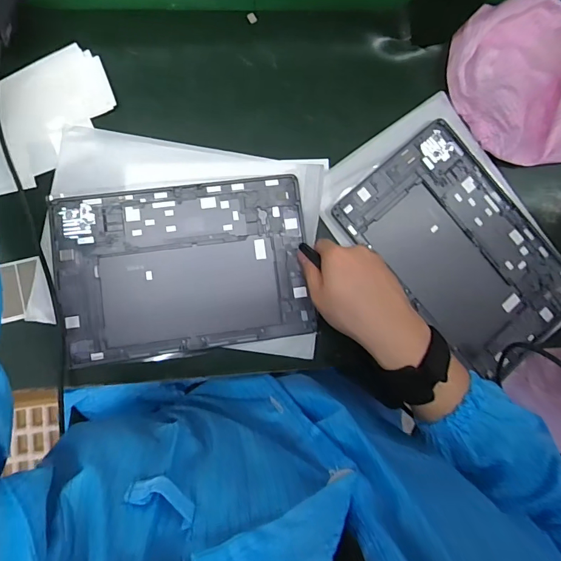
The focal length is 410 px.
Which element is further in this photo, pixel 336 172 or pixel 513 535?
pixel 336 172

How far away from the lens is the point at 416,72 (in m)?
0.45

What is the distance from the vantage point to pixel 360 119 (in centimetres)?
44.6

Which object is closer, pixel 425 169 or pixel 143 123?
pixel 143 123

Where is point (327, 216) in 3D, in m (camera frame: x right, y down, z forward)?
(0.049, -0.070, 0.436)

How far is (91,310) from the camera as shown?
0.41 meters

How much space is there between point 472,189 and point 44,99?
47.3 cm

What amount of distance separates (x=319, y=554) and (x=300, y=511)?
0.082 feet

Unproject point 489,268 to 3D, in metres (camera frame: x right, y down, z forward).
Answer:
(0.230, -0.018, 0.476)

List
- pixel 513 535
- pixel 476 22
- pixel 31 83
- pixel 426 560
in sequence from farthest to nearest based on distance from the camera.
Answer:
pixel 476 22
pixel 31 83
pixel 513 535
pixel 426 560

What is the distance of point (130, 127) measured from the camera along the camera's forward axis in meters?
0.41

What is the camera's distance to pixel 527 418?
37.4cm

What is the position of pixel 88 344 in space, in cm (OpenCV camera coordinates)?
(-19.1, 6.1, 41.1)

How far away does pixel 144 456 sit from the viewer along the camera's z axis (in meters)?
0.26

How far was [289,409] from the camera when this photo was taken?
1.172ft

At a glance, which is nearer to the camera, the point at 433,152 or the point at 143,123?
the point at 143,123

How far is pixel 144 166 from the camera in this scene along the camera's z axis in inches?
16.15

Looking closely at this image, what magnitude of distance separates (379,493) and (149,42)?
0.45 meters

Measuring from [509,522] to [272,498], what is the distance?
0.490 feet

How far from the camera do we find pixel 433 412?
1.223 feet

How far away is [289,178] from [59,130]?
0.806 ft

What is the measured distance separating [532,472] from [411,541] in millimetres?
184

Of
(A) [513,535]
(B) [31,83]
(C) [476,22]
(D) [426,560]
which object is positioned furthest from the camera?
(C) [476,22]
